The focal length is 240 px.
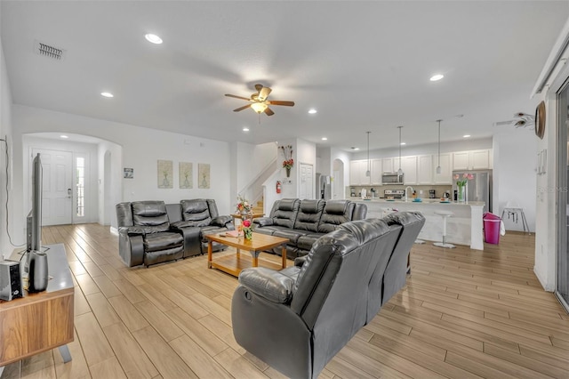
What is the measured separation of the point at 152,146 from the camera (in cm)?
610

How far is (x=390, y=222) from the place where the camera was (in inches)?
84.3

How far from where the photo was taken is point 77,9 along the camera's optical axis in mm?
1993

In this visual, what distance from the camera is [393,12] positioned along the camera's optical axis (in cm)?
201

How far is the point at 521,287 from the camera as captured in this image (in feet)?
10.2

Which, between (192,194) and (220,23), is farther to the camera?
(192,194)

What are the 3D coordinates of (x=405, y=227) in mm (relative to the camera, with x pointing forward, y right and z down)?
(2229, 1138, 354)

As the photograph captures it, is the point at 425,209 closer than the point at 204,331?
No

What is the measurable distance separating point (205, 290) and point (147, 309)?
66 cm

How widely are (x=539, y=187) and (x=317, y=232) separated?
3.28 meters

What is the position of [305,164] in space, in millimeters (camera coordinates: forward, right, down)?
(7363, 647, -785)

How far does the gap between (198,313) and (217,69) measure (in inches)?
111

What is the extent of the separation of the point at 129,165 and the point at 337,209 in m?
4.96

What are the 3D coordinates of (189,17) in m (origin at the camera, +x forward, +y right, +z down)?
(2.07, -0.82, -1.50)

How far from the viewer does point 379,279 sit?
7.72ft

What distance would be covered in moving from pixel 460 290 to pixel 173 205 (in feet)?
17.0

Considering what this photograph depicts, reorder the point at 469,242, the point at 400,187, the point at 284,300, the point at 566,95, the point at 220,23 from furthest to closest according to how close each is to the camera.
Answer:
the point at 400,187, the point at 469,242, the point at 566,95, the point at 220,23, the point at 284,300

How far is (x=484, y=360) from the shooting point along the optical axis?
5.92 ft

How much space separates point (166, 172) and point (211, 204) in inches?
69.8

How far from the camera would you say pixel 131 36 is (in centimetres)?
232

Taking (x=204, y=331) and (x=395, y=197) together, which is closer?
(x=204, y=331)

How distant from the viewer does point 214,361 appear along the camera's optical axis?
179 cm

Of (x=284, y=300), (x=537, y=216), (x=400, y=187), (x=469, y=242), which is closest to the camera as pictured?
(x=284, y=300)
